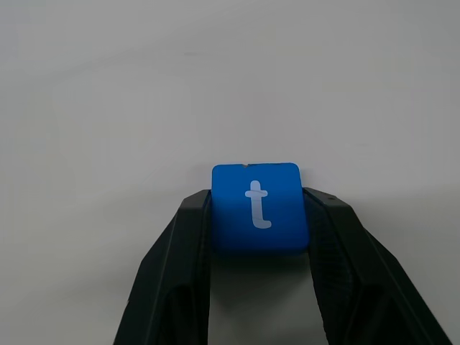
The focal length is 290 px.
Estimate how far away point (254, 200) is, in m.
0.092
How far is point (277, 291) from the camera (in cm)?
9.7
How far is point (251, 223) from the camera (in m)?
0.089
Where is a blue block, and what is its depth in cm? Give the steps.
Location: (259, 217)
Opposite edges: (259, 164), (260, 253)
Span in pixels = sqrt((260 - 259)**2 + (253 - 164)**2) = 89 px
True span ~ 2.9 cm
Depth = focal length * true span / span in pixels = 290 * 2.9 / 89 = 9.4 cm
